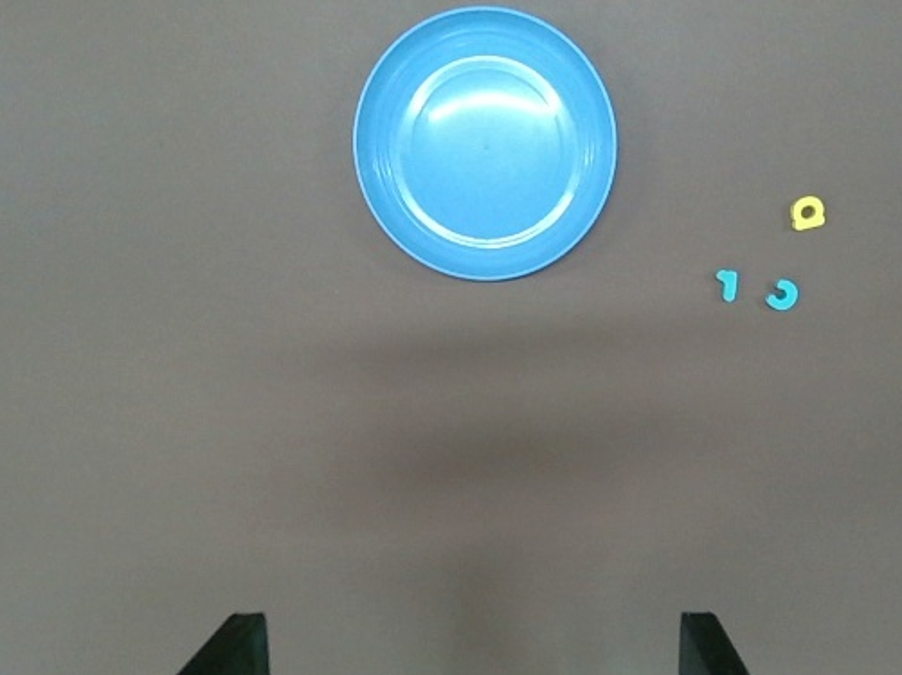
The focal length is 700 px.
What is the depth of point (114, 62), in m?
0.528
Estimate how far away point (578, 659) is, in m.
0.675
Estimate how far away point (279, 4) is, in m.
0.517
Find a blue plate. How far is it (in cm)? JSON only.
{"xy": [485, 141], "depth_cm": 53.9}
